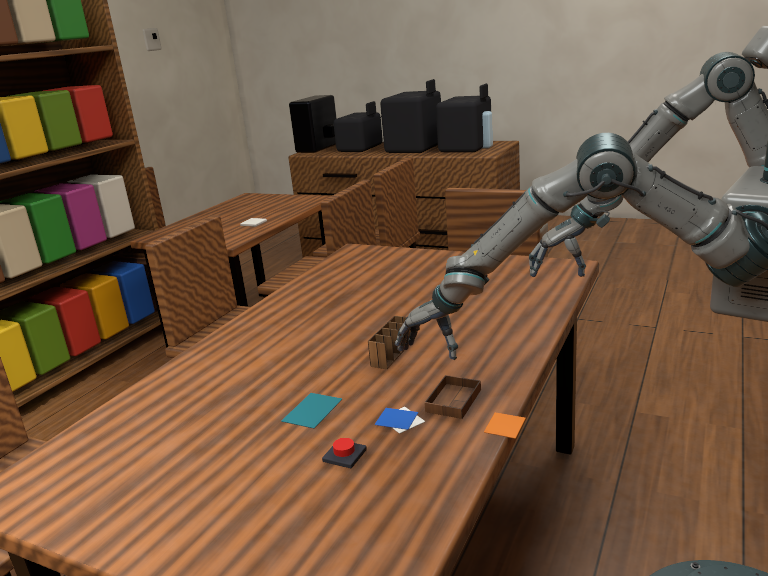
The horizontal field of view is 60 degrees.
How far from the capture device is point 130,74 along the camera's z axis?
16.710 ft

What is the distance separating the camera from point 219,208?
3805 mm

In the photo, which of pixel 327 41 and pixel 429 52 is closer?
pixel 429 52

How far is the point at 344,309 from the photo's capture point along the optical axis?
2.105 meters

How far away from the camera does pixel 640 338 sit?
10.849ft

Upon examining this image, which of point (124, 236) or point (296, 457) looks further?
point (124, 236)

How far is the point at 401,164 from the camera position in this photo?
3.440 m

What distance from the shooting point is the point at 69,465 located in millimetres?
1451

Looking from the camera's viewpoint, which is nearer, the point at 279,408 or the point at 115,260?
the point at 279,408

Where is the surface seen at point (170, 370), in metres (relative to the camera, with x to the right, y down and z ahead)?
(-0.582, 0.225, 1.824)

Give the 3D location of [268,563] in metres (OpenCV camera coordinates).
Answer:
(-0.196, 0.466, 1.132)

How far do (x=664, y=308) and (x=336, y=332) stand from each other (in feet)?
7.631

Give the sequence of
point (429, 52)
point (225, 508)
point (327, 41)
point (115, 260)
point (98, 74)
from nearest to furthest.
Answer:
point (225, 508) → point (98, 74) → point (115, 260) → point (429, 52) → point (327, 41)

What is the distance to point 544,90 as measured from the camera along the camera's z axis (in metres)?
5.026

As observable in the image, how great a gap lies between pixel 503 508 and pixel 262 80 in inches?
191.68

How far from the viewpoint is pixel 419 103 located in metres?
4.028

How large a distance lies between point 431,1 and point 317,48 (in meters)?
1.106

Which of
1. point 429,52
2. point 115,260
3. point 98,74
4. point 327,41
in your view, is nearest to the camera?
point 98,74

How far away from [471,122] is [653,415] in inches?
79.68

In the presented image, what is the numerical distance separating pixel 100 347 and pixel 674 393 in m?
2.816

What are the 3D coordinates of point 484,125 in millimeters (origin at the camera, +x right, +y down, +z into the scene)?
(607, -981, 4036)

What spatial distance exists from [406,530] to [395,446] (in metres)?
0.251

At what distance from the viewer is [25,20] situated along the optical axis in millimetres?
2971
